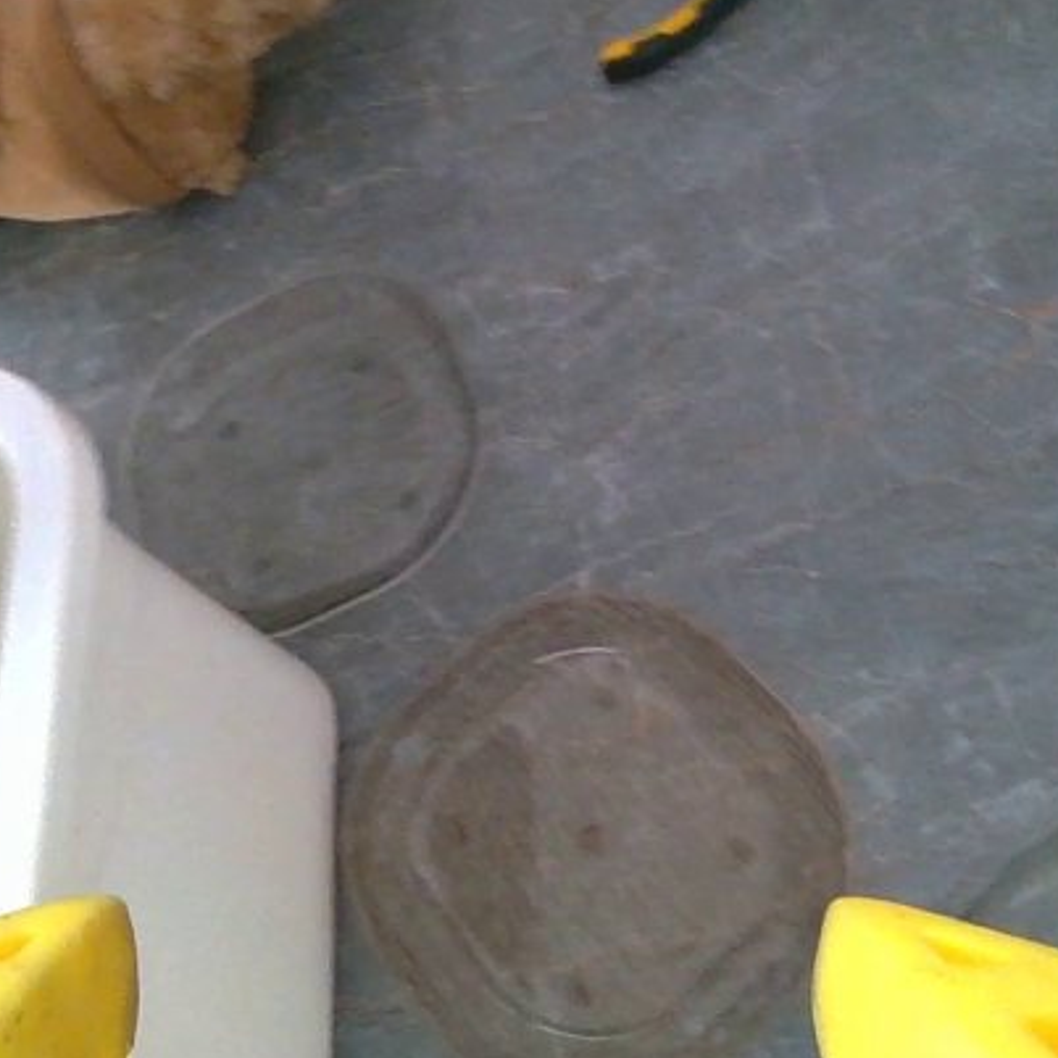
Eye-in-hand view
Say the depth of the plastic bin. Report lengths in centimeters. 24.5 cm
the thin round rippled plastic plate at <596, 825>, width
Report lengths in centimeters. 14.7 cm
